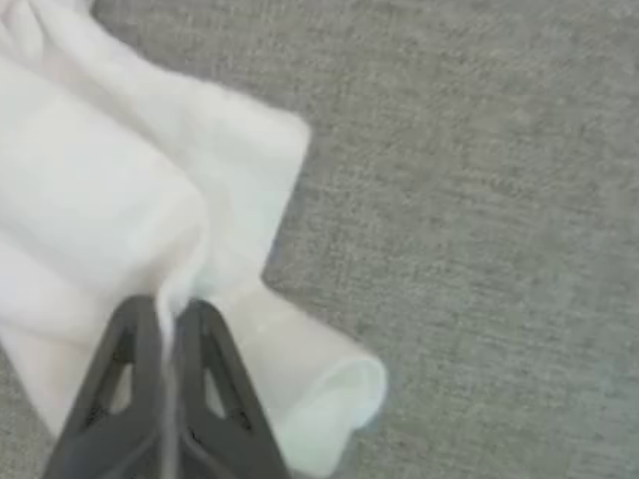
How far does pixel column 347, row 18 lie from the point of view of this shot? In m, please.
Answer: 0.116 meters
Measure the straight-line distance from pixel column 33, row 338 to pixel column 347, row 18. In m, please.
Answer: 0.068 meters
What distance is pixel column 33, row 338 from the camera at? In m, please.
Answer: 0.109 meters
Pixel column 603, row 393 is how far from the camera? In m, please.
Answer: 0.125 meters
